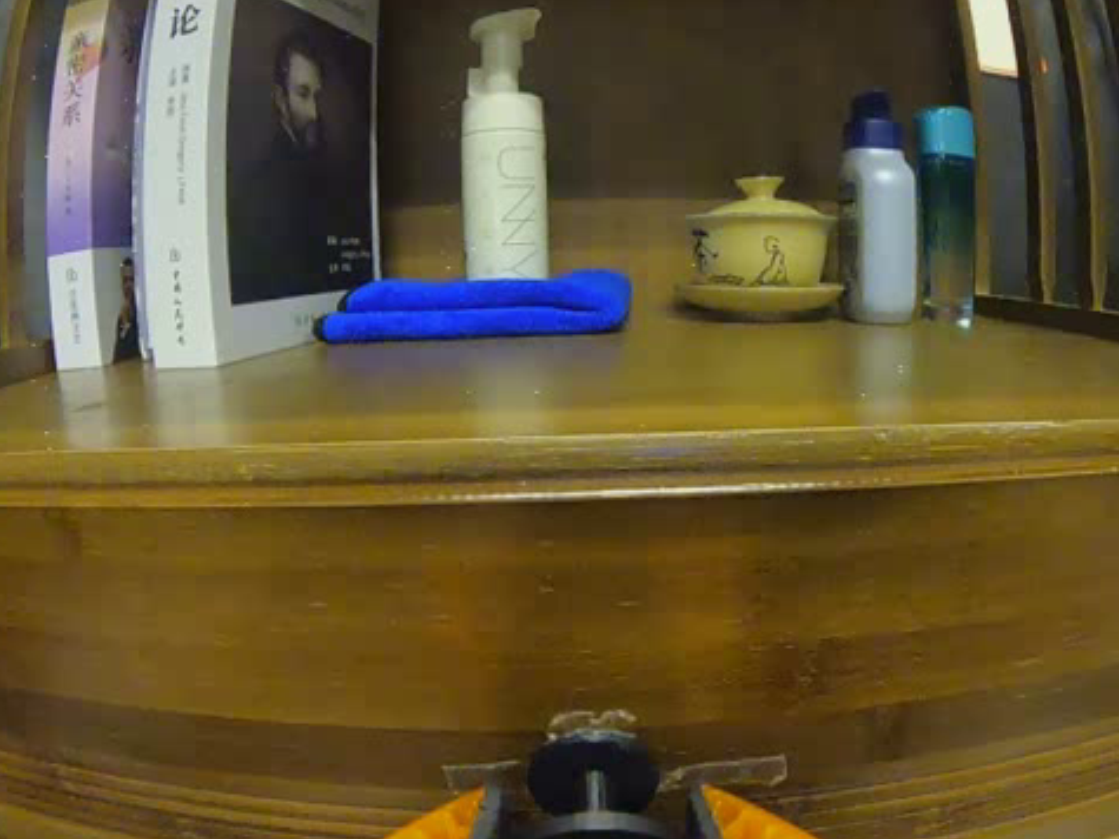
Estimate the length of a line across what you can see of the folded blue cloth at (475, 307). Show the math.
True span ≈ 13.6 cm
Edge pixels: (327, 313), (629, 301)
Span in pixels = √((629 − 327)² + (313 − 301)²) = 302 px
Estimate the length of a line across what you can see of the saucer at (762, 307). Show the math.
True span ≈ 7.8 cm
Edge pixels: (676, 296), (832, 301)
Span in pixels = √((832 − 676)² + (301 − 296)²) = 156 px
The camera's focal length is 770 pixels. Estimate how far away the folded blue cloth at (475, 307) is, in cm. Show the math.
Depth = focal length × true span / span in pixels = 770 × 13.6 / 302 = 34.7 cm
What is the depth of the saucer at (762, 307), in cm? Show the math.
Depth = focal length × true span / span in pixels = 770 × 7.8 / 156 = 38.5 cm
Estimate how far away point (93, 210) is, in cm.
28.4
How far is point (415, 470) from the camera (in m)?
0.13
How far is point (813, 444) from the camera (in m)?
0.14
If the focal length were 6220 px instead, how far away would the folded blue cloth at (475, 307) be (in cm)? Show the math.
Depth = focal length × true span / span in pixels = 6220 × 13.6 / 302 = 280.1 cm
